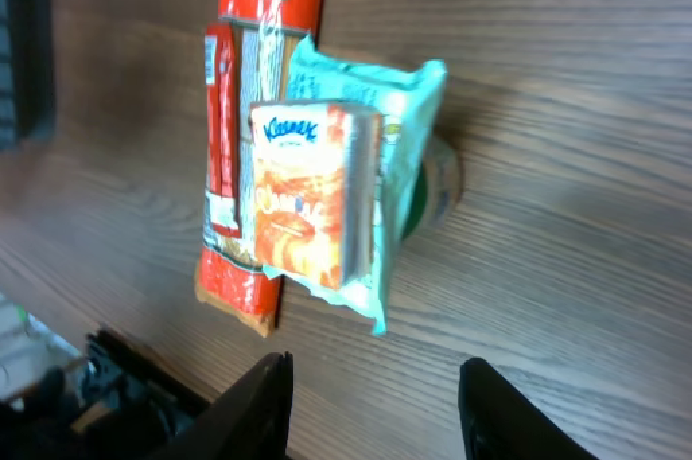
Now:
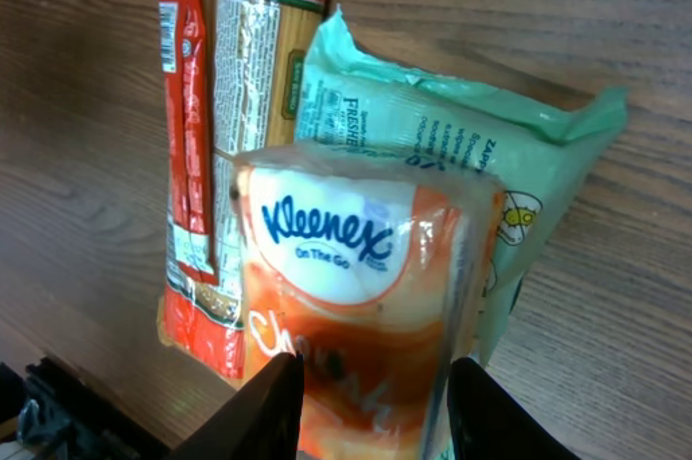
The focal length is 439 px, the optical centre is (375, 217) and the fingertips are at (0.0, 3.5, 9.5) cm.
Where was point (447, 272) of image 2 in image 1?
[343, 142]
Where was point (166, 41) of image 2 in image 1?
[208, 62]
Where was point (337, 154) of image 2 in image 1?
[301, 101]
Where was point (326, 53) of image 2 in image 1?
[301, 55]
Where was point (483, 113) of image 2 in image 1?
[375, 79]
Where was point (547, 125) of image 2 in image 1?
[403, 82]
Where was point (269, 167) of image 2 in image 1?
[267, 105]
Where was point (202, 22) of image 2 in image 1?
[233, 49]
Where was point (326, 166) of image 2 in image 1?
[292, 102]
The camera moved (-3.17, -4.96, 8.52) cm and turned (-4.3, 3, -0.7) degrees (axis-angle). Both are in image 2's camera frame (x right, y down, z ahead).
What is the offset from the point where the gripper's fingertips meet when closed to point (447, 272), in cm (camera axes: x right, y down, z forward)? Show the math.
Same point in image 1: (343, 142)
Lens distortion: small
Corrected for the turn = (343, 142) rotated by (4.3, -3, 0.7) degrees = (320, 107)
Disparity in y = 107 − 272 = -165 px
Pixels from centre = 107 − 217 = -110 px
Depth = (focal length × move down − pixels from centre × move ahead) ÷ disparity = (439 × (-4.96) − (-110) × 8.52) ÷ (-165) = (-2177.44 − (-937.2)) ÷ (-165) = -1240.24 ÷ (-165) = 7.5 cm
Right of the camera = (x − centre x) × depth ÷ focal length = (447 − 375) × 7.5 ÷ 439 = 1.2 cm
Down from the camera = (y − centre y) × depth ÷ focal length = (272 − 217) × 7.5 ÷ 439 = 0.9 cm
Offset = (right, down, depth) − fingertips = (1.2, 0.9, 7.5) − (0.0, 3.5, 9.5) = (1.2, -2.6, -2.0) cm
Between the fingers? no
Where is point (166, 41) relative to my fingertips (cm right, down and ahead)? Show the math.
Same point in image 1: (208, 62)
Lens distortion: small
Corrected for the turn = (208, 62) rotated by (4.3, -3, 0.7) degrees = (178, 18)
Disparity in y = 18 − 41 = -23 px
Pixels from centre = 18 − 217 = -199 px
Depth = (focal length × move down − pixels from centre × move ahead) ÷ disparity = (439 × (-4.96) − (-199) × 8.52) ÷ (-23) = (-2177.44 − (-1695.48)) ÷ (-23) = -481.96 ÷ (-23) = 21.0 cm
Right of the camera ≈ -10.1 cm
Down from the camera ≈ -8.5 cm
Offset = (right, down, depth) − fingertips = (-10.1, -8.5, 21.0) − (0.0, 3.5, 9.5) = (-10.1, -12.0, 11.5) cm
Between the fingers? no
